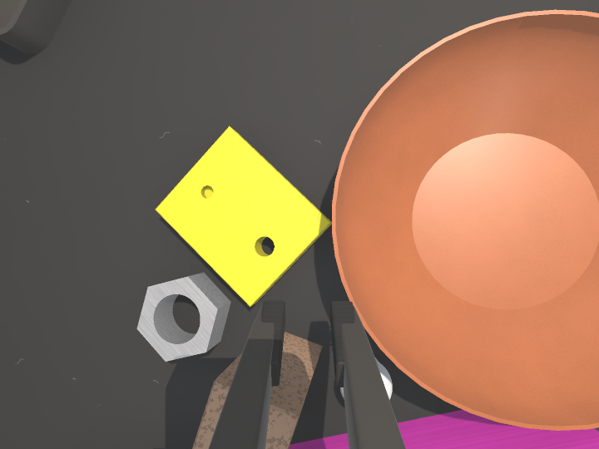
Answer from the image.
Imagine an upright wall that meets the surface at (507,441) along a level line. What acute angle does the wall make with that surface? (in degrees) Approx. 0 deg
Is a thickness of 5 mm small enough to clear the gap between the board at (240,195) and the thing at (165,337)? Yes
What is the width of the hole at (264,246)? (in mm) Approx. 10 mm
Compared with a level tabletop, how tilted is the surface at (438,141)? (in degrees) Approx. 37 deg
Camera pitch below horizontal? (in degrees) Approx. 81 deg
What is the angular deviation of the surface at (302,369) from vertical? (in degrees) Approx. 0 deg
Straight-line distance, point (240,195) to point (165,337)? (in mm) Approx. 82 mm
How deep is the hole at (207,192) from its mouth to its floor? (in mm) Approx. 5 mm
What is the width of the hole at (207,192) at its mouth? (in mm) Approx. 7 mm
